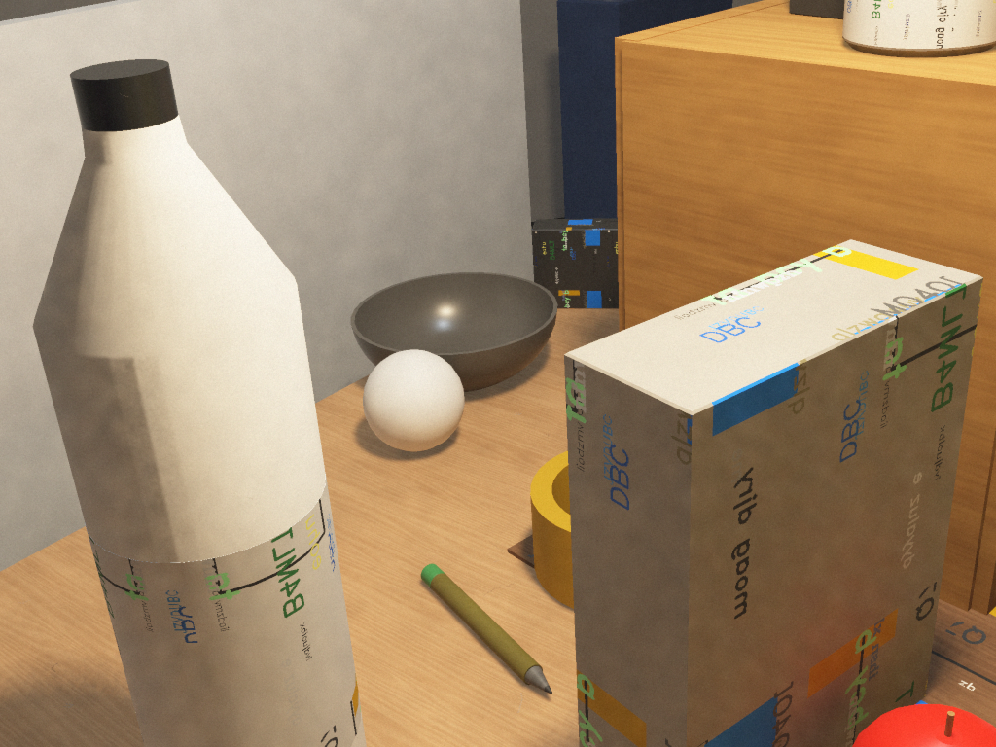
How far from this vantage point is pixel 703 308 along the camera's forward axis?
41.3 cm

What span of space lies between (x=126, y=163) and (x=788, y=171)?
33.1 cm

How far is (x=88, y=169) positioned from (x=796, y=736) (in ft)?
1.11

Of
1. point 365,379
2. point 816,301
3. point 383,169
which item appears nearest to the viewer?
point 816,301

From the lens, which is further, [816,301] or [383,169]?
[383,169]

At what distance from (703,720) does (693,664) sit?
0.03m

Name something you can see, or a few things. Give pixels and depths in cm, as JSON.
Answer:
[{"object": "ball", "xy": [413, 400], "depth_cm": 71.0}, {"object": "bottle", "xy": [194, 438], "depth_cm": 36.4}]

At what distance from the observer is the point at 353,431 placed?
780mm

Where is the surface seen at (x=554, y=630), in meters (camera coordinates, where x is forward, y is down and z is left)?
(0.578, 0.131, -0.029)

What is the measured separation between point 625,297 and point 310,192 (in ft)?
1.23

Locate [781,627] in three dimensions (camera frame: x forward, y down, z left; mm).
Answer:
(417, 94, -104)

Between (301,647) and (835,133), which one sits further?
(835,133)

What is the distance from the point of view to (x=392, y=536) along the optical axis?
0.66m

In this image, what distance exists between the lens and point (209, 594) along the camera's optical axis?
39.0 centimetres

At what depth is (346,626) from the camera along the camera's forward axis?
45.1 centimetres

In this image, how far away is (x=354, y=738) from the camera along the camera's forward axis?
46.3 centimetres

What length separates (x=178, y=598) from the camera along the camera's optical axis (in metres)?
0.39

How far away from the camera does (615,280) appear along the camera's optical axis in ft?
3.05
